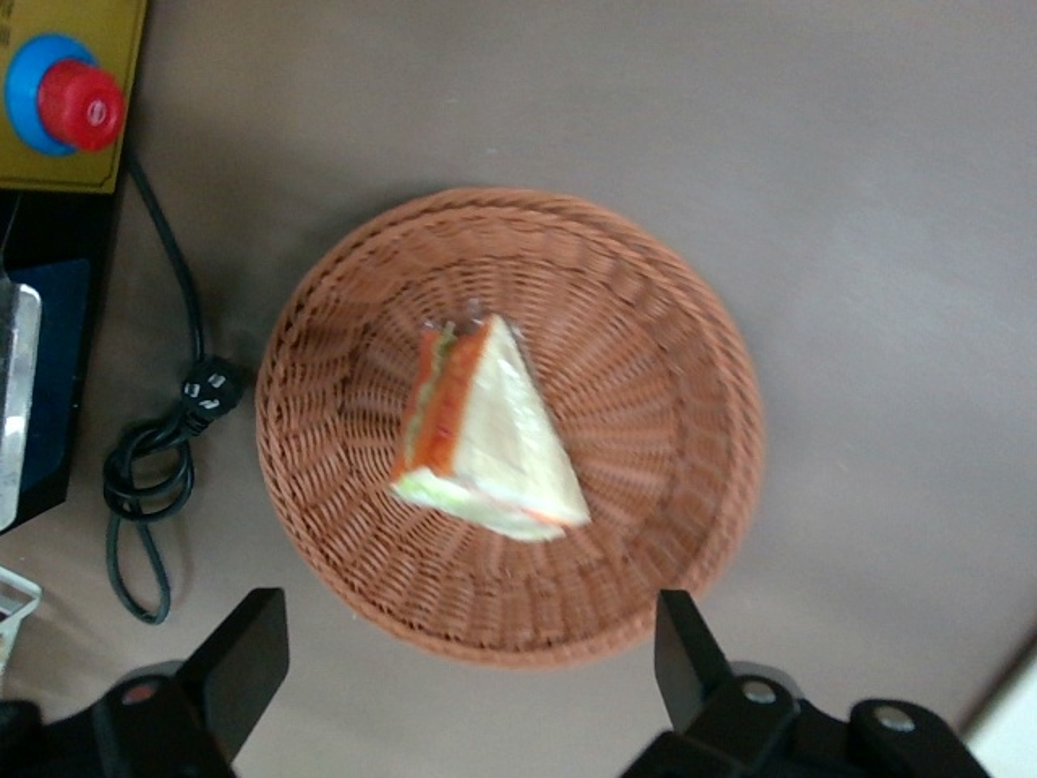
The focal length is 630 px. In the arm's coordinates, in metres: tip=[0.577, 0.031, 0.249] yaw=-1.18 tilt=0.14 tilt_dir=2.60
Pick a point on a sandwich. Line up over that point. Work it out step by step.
Sandwich: at (486, 428)
Spot straight below the gripper: (539, 403)
Error right in the image ≈ -0.023 m
Error up in the image ≈ 0.000 m
Image right, in the arm's axes = (cos(yaw), sin(yaw)) = (cos(-1.18), sin(-1.18)) = (0.381, -0.925)
Image up, in the arm's axes = (-sin(yaw), cos(yaw)) = (0.925, 0.381)
Move = error right × image right + error up × image up = -0.023 × (0.381, -0.925) + 0.000 × (0.925, 0.381) = (-0.009, 0.021) m
New position = tip + move = (0.577, 0.031) + (-0.009, 0.021) = (0.568, 0.052) m
Distance to move = √((-0.009)² + 0.021²) = 0.023 m
Lined up already (within 0.02 m)? 0.023 ≥ 0.02, so no
